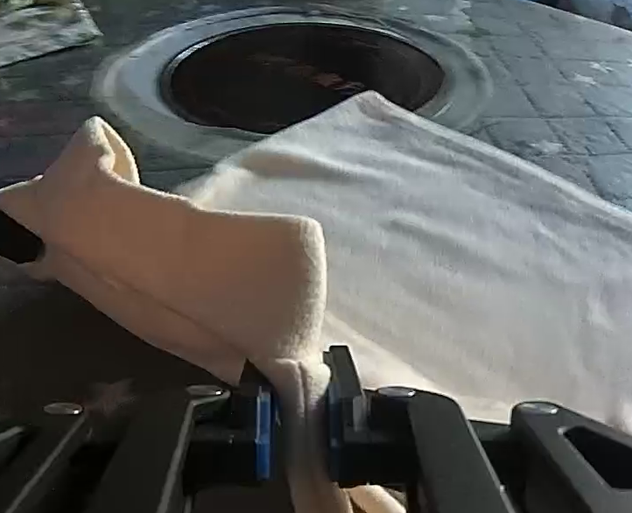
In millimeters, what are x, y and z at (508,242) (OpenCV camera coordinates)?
(103, -6, 338)

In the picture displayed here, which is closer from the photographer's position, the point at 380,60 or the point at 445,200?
the point at 445,200

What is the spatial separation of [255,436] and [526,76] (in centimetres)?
50.7

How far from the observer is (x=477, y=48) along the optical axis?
0.570 metres

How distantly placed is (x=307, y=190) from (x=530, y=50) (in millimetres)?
329

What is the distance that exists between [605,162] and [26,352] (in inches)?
14.81

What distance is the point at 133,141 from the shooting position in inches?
16.71

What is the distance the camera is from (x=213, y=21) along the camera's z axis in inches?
24.23

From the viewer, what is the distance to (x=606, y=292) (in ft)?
1.003

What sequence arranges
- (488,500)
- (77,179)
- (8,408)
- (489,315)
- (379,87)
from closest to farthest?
(488,500) < (77,179) < (8,408) < (489,315) < (379,87)

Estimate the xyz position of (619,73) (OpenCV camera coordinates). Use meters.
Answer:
(0.283, -0.165, 0.541)

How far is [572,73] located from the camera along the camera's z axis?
1.755 ft

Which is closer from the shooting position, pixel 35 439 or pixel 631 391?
pixel 35 439

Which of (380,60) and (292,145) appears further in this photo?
(380,60)

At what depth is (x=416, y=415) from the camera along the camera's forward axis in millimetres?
94

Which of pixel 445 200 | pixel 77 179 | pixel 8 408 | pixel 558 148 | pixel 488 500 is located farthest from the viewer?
pixel 558 148

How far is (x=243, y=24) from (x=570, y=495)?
61.0 centimetres

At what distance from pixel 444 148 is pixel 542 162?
0.068m

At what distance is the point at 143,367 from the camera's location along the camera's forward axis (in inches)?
10.74

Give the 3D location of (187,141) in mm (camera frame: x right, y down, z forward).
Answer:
(-87, -77, 429)

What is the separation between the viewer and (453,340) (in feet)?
0.934

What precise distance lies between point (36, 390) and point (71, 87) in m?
0.312

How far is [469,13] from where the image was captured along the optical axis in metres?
0.653
